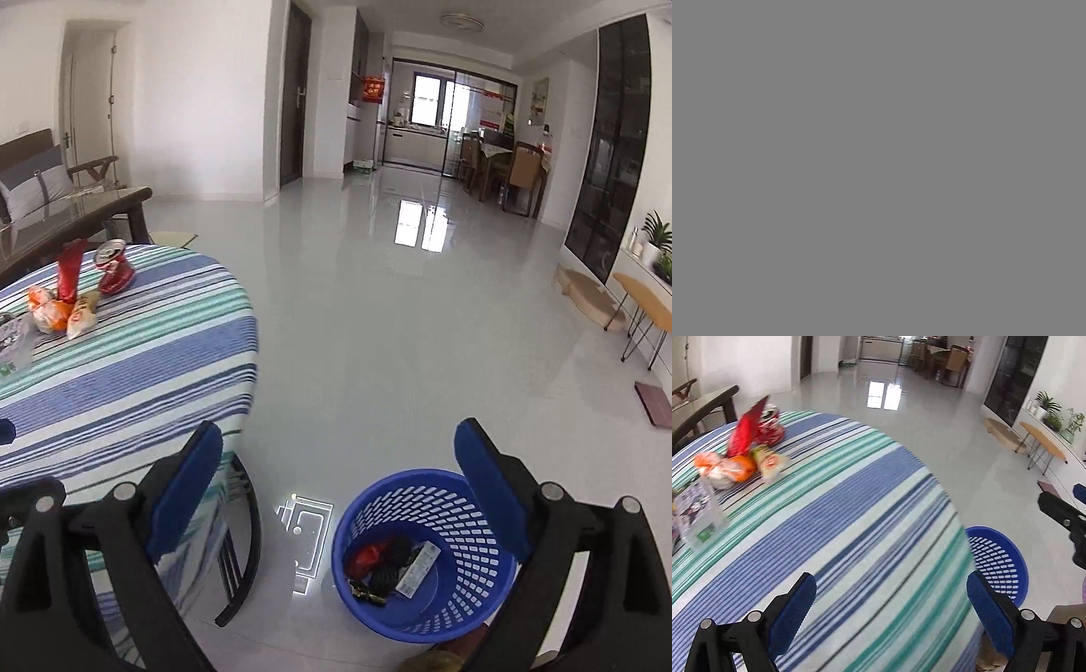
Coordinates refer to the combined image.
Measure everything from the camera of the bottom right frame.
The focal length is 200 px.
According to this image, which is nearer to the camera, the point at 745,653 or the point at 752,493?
the point at 745,653

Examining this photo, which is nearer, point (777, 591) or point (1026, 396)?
point (777, 591)

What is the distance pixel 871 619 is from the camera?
0.13 m

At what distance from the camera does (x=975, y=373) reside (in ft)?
9.63

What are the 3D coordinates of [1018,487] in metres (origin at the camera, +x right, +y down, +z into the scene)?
(0.978, -0.142, 1.145)

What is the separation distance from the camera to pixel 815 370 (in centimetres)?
286.0

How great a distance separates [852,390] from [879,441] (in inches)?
88.49

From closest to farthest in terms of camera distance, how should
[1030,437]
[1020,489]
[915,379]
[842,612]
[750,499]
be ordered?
[842,612], [750,499], [1020,489], [1030,437], [915,379]

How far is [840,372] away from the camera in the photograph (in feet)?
9.78

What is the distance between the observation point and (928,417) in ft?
5.66

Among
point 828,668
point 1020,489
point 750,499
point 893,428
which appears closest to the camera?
point 828,668

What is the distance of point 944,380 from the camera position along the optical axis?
3.28 m

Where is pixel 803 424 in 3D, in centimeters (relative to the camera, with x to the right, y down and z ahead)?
(-14.8, -15.8, 34.8)

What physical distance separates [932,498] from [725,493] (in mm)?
274

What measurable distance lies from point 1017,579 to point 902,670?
1.625ft

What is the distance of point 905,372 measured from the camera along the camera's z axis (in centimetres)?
354.4

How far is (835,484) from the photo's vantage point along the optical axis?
9.29 inches

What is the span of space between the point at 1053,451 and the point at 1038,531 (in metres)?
0.84

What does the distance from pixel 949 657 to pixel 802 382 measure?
3.18 metres

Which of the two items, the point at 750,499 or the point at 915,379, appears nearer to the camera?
the point at 750,499

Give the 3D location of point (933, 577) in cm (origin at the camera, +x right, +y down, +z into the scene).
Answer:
(4.8, 6.5, 16.4)

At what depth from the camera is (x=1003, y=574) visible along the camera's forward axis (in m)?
0.49

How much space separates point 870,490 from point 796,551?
11.0 centimetres
